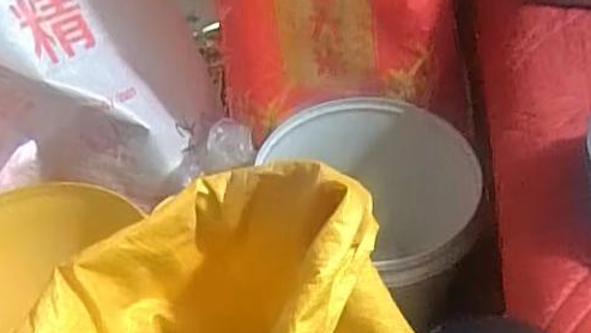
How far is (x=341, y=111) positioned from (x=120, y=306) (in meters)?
0.384

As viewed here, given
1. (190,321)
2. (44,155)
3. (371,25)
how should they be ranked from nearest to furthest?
(190,321)
(371,25)
(44,155)

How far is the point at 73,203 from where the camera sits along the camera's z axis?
82.0 cm

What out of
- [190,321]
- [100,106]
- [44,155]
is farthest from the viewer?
[44,155]

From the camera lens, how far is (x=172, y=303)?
2.190 feet

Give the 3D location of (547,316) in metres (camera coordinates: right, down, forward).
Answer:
(0.172, 0.103, 0.438)

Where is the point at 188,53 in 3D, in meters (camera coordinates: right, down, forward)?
(-0.226, -0.242, 1.499)

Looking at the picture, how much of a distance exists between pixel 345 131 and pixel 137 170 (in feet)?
1.038

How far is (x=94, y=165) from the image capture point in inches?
41.77

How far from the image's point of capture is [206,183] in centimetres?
61.0

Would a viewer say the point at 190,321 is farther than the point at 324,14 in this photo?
No

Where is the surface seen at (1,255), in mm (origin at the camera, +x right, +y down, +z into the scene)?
(-366, 114, 877)

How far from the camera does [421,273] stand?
0.713 metres

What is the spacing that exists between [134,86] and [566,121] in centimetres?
60.5

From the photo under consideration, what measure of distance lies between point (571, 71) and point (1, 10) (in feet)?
2.246

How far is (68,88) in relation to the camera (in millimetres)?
917

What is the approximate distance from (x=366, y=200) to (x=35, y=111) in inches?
25.20

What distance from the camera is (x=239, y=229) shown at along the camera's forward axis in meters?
0.612

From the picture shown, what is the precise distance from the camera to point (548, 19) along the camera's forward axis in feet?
2.246

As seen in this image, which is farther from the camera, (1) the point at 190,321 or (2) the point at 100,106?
(2) the point at 100,106

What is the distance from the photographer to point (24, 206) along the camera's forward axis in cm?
84.9

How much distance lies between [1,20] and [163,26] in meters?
0.631
